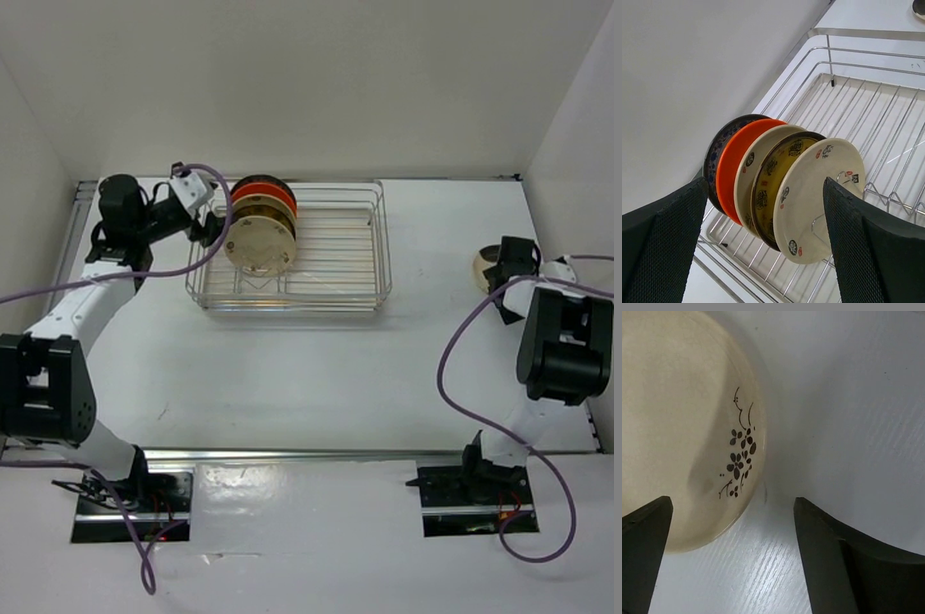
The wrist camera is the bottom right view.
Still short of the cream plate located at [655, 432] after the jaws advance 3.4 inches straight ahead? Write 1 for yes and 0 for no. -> 0
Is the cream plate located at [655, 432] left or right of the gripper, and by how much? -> It's 2.0 inches left.
